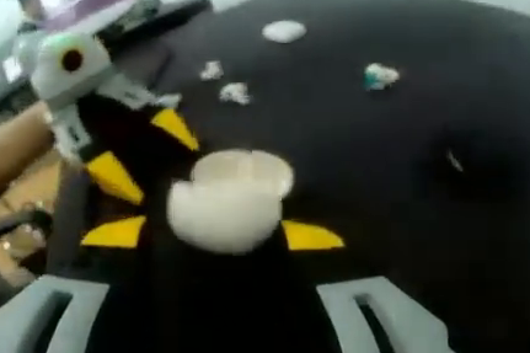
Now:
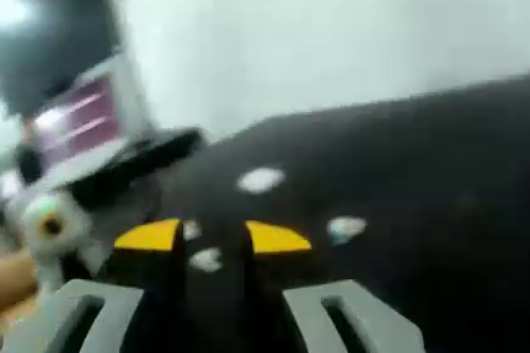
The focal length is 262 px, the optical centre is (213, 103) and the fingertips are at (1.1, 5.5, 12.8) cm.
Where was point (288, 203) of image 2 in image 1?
[316, 51]
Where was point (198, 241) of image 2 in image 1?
[222, 78]
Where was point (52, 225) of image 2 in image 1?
[68, 61]
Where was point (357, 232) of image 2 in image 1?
[391, 81]
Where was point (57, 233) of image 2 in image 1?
[75, 69]
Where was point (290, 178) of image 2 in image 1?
[316, 32]
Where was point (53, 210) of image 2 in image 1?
[69, 43]
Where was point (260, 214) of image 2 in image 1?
[287, 59]
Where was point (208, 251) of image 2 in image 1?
[233, 85]
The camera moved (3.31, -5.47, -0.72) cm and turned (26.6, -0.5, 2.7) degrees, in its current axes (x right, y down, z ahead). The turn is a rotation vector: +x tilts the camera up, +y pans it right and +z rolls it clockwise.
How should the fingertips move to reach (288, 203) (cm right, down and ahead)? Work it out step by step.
Match in image 1: (316, 51)
Lens distortion: too large to triangulate
Depth by eye: about 29.6 cm
Right of the camera: about 9.2 cm
Down from the camera: about 12.3 cm
From the fingertips = (right, down, depth) - fingertips = (9.2, 12.3, 29.6) - (1.1, 5.5, 12.8) = (8.1, 6.8, 16.8) cm
If I closed now, would that point be between the fingertips? no
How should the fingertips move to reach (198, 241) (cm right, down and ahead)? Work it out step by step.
Match in image 1: (222, 78)
Lens distortion: too large to triangulate
Depth by eye: about 29.0 cm
Right of the camera: about -1.8 cm
Down from the camera: about 17.0 cm
From the fingertips = (right, down, depth) - fingertips = (-1.8, 17.0, 29.0) - (1.1, 5.5, 12.8) = (-2.9, 11.5, 16.2) cm
If I closed now, would that point be between the fingertips? no
